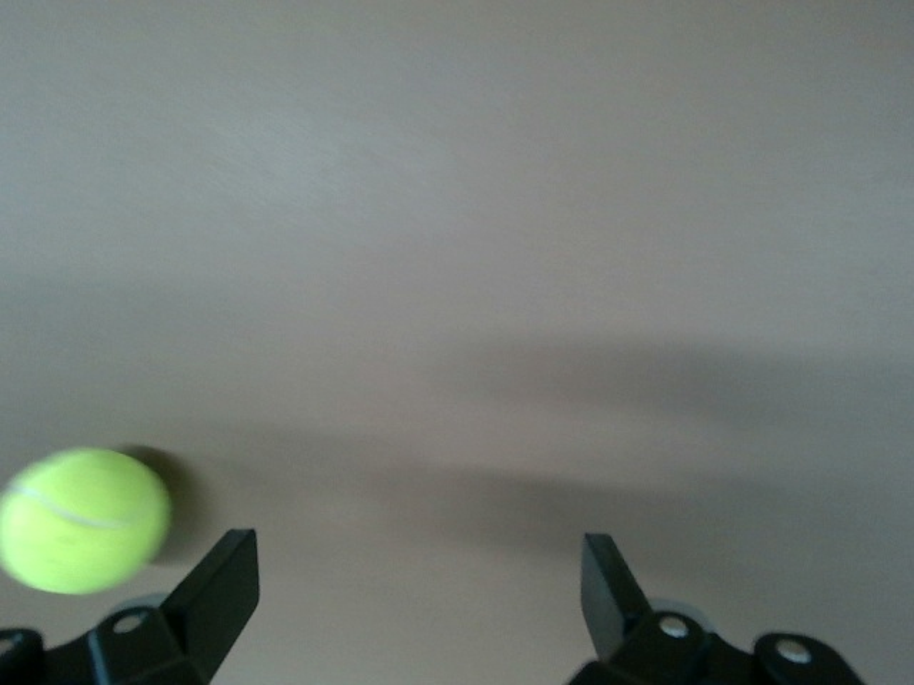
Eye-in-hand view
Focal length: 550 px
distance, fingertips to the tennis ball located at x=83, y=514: 16.9 centimeters.
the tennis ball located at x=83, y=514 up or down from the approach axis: Down.
